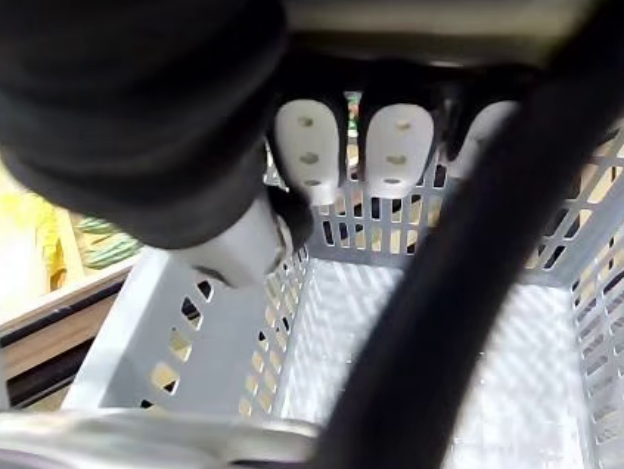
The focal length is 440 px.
Is the basket at column 514, row 378 less than 500 millimetres out from the lens? Answer: Yep.
From the camera's point of view, which is nearer: the handle bar at column 486, row 12 or pixel column 270, row 350? Answer: The handle bar at column 486, row 12.
Depth reading at pixel column 90, row 366 in millimeters? Answer: About 155 millimetres.
Has pixel column 390, row 412 got more than 20 millimetres of space between it and the camera? Answer: Yep.
distance camera pixel column 611, row 98
Use millimeters. Answer: About 60 millimetres.
